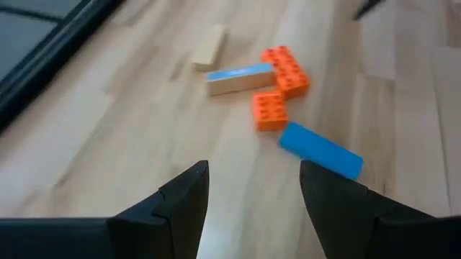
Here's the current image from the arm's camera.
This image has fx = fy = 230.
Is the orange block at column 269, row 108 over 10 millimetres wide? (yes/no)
yes
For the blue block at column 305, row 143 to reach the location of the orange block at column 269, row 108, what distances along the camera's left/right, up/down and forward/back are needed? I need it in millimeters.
31 millimetres to the left, then 34 millimetres up, then 15 millimetres forward
